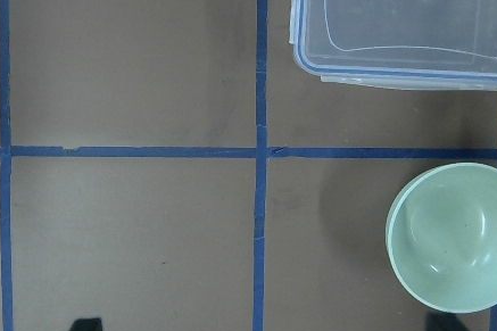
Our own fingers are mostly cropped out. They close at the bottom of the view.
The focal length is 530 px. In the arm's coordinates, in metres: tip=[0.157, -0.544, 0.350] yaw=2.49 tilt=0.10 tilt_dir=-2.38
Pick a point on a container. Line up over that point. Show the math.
Container: pixel (409, 0)
Spot straight below the gripper: (230, 191)
Offset right in the image ≈ 0.150 m
Offset up in the image ≈ 0.162 m
Image right, in the arm's axes = (cos(yaw), sin(yaw)) = (cos(2.49), sin(2.49)) = (-0.795, 0.606)
Image up, in the arm's axes = (-sin(yaw), cos(yaw)) = (-0.606, -0.795)
Move = offset right × image right + offset up × image up = 0.150 × (-0.795, 0.606) + 0.162 × (-0.606, -0.795) = (-0.217, -0.038) m
New position = tip + move = (0.157, -0.544) + (-0.217, -0.038) = (-0.060, -0.582) m
Distance to move = √((-0.217)² + (-0.038)²) = 0.220 m
Lined up already (within 0.02 m)? 0.220 ≥ 0.02, so no
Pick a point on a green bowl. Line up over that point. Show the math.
Green bowl: pixel (463, 236)
Spot straight below the gripper: (230, 191)
Offset right in the image ≈ 0.226 m
Offset up in the image ≈ -0.049 m
Image right, in the arm's axes = (cos(yaw), sin(yaw)) = (cos(2.49), sin(2.49)) = (-0.795, 0.606)
Image up, in the arm's axes = (-sin(yaw), cos(yaw)) = (-0.606, -0.795)
Move = offset right × image right + offset up × image up = 0.226 × (-0.795, 0.606) + (-0.049) × (-0.606, -0.795) = (-0.150, 0.176) m
New position = tip + move = (0.157, -0.544) + (-0.150, 0.176) = (0.007, -0.368) m
Distance to move = √((-0.150)² + 0.176²) = 0.231 m
Lined up already (within 0.02 m)? 0.231 ≥ 0.02, so no
